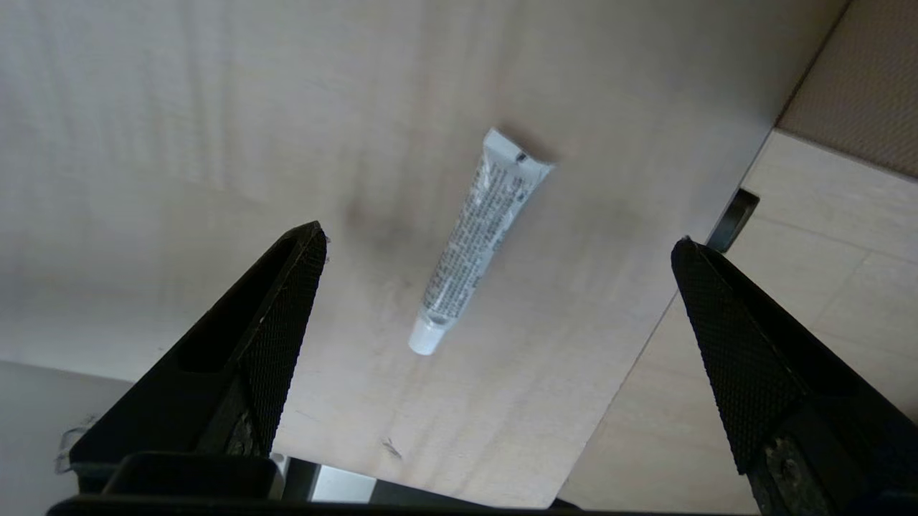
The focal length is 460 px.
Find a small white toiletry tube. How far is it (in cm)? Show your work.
Position in the image: (474, 240)
Opposite edges: (418, 313), (528, 137)
Apparent size = sqrt((528 - 418)**2 + (313 - 137)**2) = 208 px
Physical size ~ 5.9 cm
Depth = focal length * physical size / apparent size = 460 * 5.9 / 208 = 13.0 cm
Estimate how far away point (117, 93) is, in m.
0.123
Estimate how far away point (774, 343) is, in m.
0.085
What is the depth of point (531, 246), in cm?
13.5
